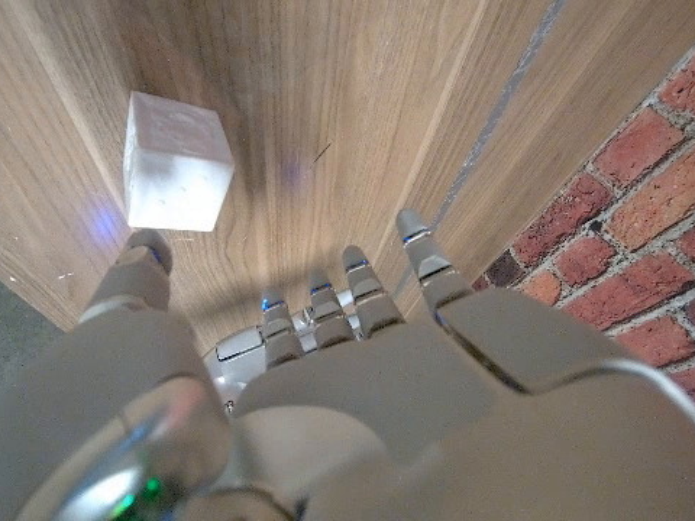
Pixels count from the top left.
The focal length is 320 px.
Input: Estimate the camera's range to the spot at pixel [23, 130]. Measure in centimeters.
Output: Around 15.7 centimeters.
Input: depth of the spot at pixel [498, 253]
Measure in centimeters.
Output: Looks like 73.8 centimeters.
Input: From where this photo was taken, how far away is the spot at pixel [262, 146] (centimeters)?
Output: About 24.7 centimeters from the camera.
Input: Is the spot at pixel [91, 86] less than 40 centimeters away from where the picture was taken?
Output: yes
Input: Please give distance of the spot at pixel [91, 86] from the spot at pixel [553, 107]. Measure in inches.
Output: That's roughly 17.4 inches.
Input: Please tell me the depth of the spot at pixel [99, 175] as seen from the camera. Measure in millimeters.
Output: The spot at pixel [99, 175] sits about 196 millimeters away.
